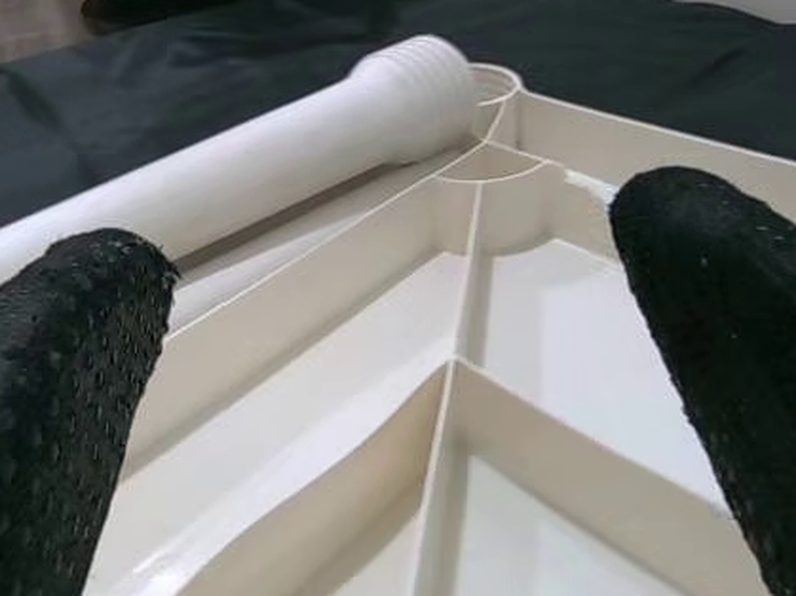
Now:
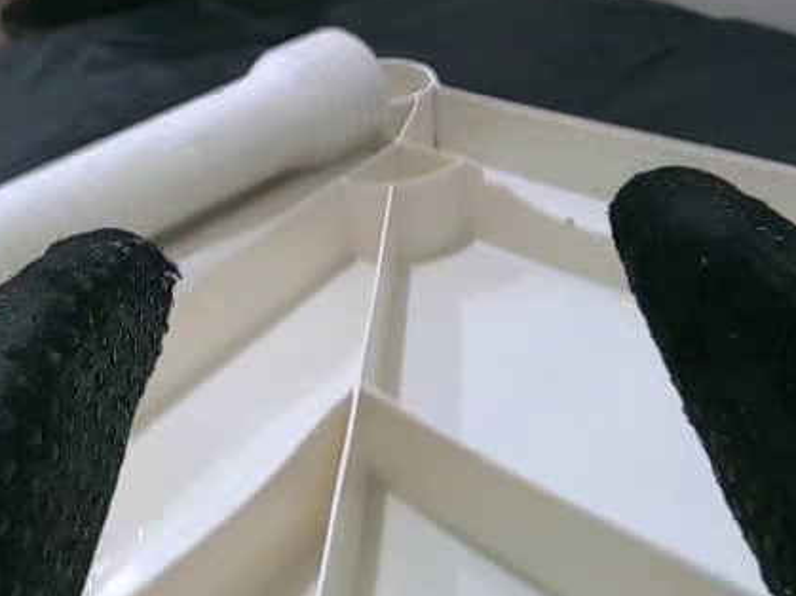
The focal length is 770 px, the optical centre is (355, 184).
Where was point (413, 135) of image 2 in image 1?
[499, 136]
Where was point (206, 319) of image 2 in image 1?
[312, 299]
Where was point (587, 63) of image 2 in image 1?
[655, 68]
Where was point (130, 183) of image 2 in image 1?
[245, 173]
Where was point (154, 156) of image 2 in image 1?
[266, 149]
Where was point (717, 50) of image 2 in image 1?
[783, 57]
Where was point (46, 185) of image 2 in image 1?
[172, 173]
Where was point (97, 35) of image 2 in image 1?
[179, 32]
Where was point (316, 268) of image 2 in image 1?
[408, 256]
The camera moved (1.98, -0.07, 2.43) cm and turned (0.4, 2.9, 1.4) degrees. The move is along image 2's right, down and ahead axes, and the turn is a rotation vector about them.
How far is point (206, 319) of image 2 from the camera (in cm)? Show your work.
Match in image 1: (312, 299)
Lens distortion: small
With the camera's turn undone = (312, 299) rotated by (-0.4, -2.9, -1.4) degrees = (276, 306)
Shift in x = 276 - 206 = 70 px
Pixels from centre = 276 - 355 = -79 px
Depth = (focal length × move right - pixels from centre × move ahead) / shift = (770 × 1.98 - (-79) × 2.43) / 70 = (1524.6 - (-191.97)) / 70 = 1716.57 / 70 = 24.5 cm
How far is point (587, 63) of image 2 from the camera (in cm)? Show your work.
Match in image 1: (655, 68)
Lens distortion: small
With the camera's turn undone = (655, 68) rotated by (-0.4, -2.9, -1.4) degrees = (608, 69)
Shift in x = 608 - 587 = 21 px
Pixels from centre = 608 - 355 = 253 px
Depth = (focal length × move right - pixels from centre × move ahead) / shift = (770 × 1.98 - 253 × 2.43) / 21 = (1524.6 - 614.79) / 21 = 909.81 / 21 = 43.3 cm
